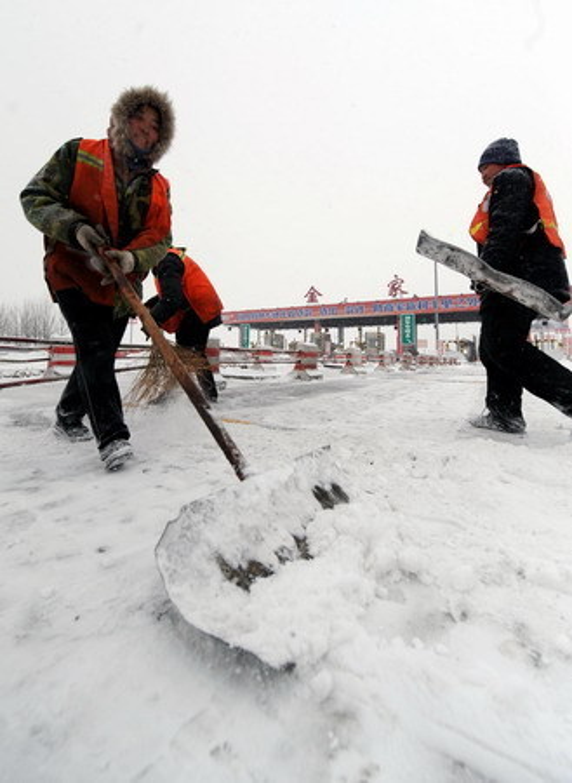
The snow shovel @ (233, 505) is it farther from camera than the green jacket sleeve @ (54, 197)?
[A] No
[B] Yes
A
Who's farther from the camera here, the orange safety vest @ (105, 214) or the shovel handle?
[A] the shovel handle
[B] the orange safety vest
B
Pick the farther one: the spot at pixel (567, 580) or the dark trousers @ (93, 368).
[A] the dark trousers @ (93, 368)
[B] the spot at pixel (567, 580)
A
Looking at this photo, is the man in orange vest @ (91, 227) farther from the camera than the spot at pixel (512, 329)?
[A] Yes
[B] No
B
Work out how much farther the spot at pixel (68, 277) lies from the camera than the spot at pixel (166, 658) does.
[A] 4.13 metres
[B] 1.35 metres
[C] 2.36 metres
[D] 7.21 metres
B
